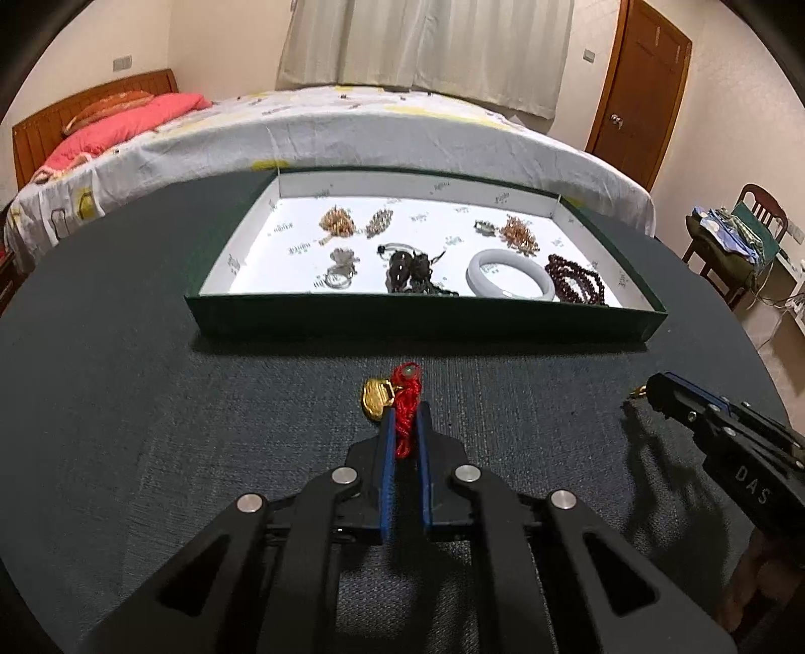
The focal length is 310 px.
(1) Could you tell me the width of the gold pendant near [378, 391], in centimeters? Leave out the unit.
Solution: 1.5
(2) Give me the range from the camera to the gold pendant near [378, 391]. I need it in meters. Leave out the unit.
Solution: 0.143
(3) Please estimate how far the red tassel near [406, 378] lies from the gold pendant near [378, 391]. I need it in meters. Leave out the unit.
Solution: 0.016
